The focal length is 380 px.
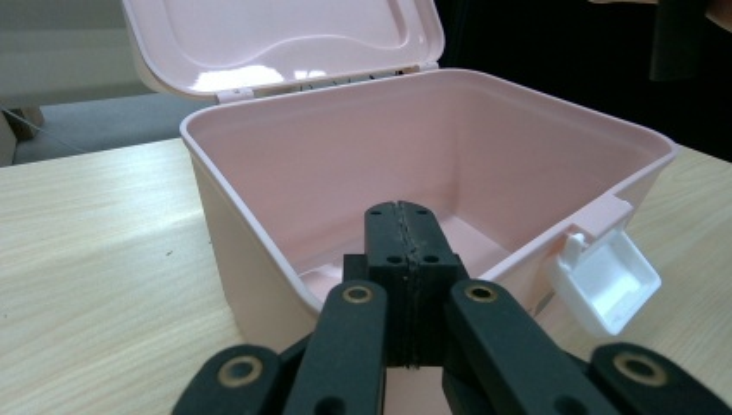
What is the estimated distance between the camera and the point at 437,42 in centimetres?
29.2

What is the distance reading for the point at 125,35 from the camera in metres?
1.270

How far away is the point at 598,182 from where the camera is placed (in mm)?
228

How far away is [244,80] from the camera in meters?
0.225

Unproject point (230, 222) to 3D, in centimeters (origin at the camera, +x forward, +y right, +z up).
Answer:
(13.5, -4.9, -0.5)

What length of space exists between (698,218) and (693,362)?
21.5cm

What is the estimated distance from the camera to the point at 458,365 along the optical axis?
7.3 cm

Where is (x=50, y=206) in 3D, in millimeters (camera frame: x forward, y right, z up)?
(321, -272, 1)

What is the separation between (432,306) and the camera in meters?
0.081

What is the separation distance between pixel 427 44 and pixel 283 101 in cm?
14.3

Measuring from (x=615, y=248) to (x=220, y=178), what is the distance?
0.153 metres

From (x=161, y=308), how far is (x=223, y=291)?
39mm

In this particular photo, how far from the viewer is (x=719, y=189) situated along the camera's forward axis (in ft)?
1.453

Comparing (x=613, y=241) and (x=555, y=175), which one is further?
(x=555, y=175)

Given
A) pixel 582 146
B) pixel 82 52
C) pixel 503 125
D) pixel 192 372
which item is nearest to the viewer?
pixel 192 372

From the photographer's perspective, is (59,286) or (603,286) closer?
(603,286)

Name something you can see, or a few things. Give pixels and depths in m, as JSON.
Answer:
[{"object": "white latch", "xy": [605, 279], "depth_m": 0.140}, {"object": "box", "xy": [449, 163], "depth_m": 0.317}]

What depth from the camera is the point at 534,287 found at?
0.446 ft
